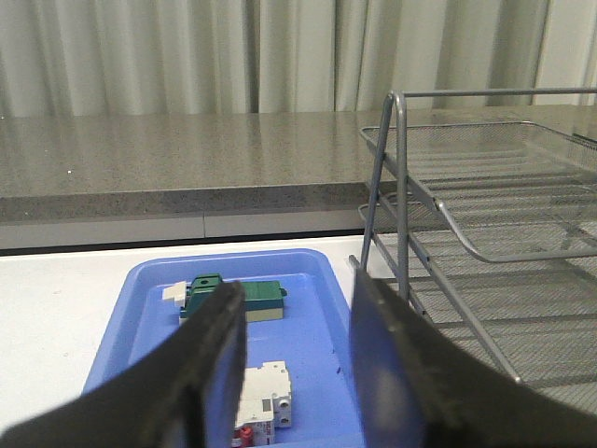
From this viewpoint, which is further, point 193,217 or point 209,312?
point 193,217

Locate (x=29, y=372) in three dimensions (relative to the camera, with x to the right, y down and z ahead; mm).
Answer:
(-275, 173, 470)

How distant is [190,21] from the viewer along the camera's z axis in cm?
115.4

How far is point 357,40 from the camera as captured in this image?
4.038 feet

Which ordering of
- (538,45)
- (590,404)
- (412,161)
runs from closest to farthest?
(590,404) < (412,161) < (538,45)

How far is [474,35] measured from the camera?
129.3 centimetres

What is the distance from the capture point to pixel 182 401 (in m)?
0.070

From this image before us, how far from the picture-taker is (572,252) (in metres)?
0.368

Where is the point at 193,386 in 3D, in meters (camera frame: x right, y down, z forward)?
(-0.017, 0.029, 0.074)

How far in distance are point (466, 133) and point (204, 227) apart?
425 mm

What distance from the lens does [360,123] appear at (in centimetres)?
115.0

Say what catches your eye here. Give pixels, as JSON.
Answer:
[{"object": "rack", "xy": [466, 253]}]

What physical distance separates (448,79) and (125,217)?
40.69 inches

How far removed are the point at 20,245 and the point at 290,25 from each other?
2.772 feet

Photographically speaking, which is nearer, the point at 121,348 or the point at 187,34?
the point at 121,348

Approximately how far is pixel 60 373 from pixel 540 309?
53.3 centimetres

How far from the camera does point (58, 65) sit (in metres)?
1.175

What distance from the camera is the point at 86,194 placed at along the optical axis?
67.9cm
